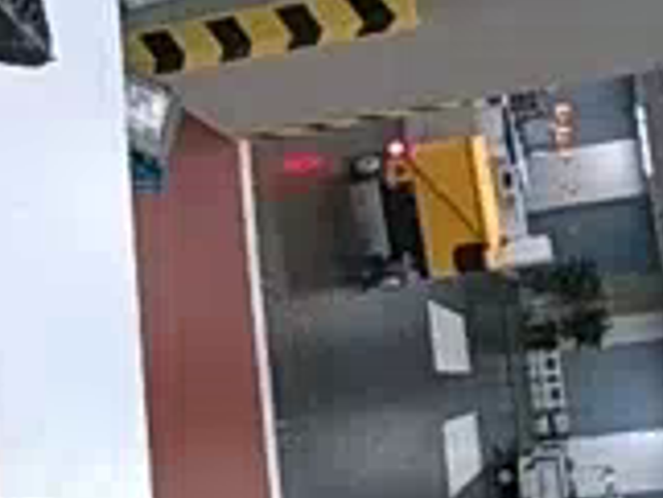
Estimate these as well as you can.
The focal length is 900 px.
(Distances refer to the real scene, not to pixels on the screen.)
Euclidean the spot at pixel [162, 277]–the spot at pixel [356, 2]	98.7 centimeters.
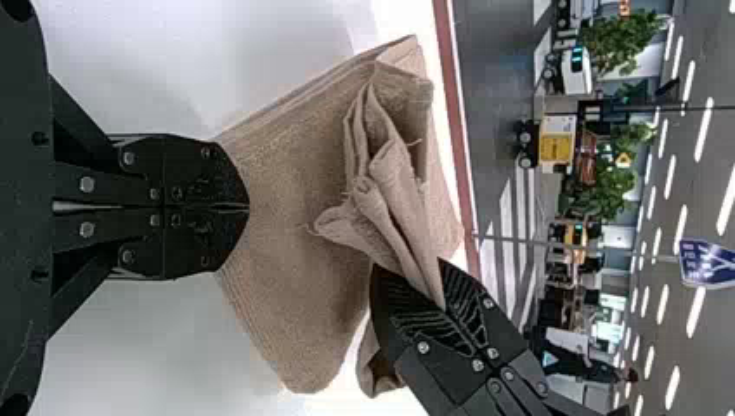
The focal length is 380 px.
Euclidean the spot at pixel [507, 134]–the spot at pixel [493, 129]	49.9 centimeters.
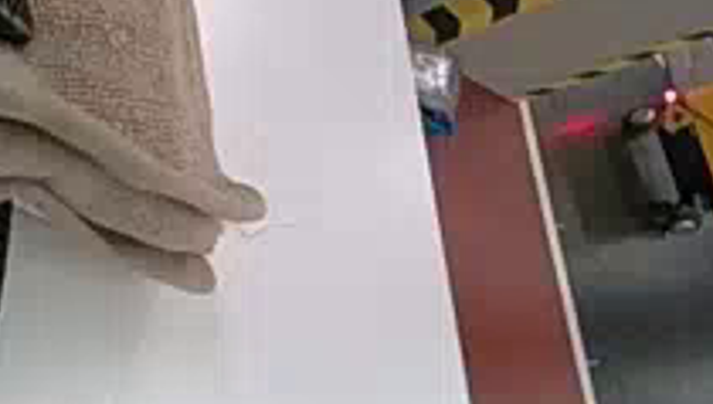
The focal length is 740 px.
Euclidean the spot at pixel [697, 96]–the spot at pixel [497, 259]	229.6 centimeters.
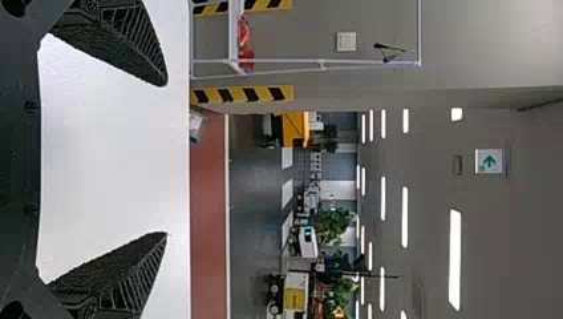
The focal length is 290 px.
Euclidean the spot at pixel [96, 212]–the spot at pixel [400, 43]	201.9 centimeters.
